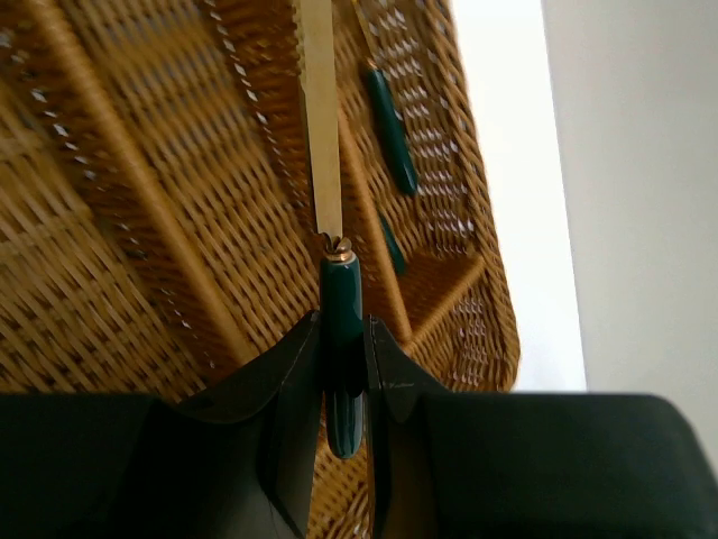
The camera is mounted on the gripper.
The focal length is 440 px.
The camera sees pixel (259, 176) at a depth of 21.8 centimeters.
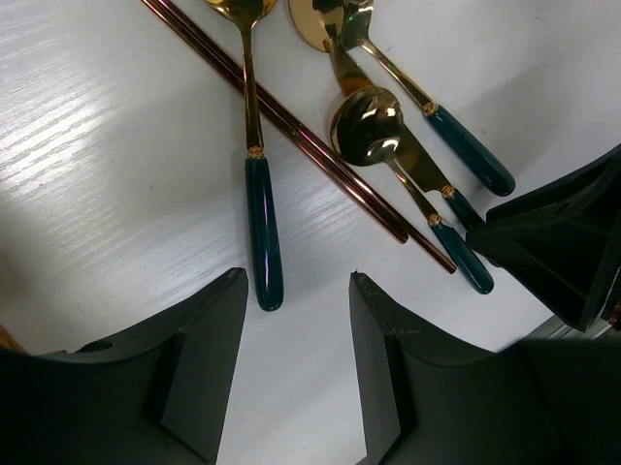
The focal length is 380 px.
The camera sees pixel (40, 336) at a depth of 17.3 centimeters.
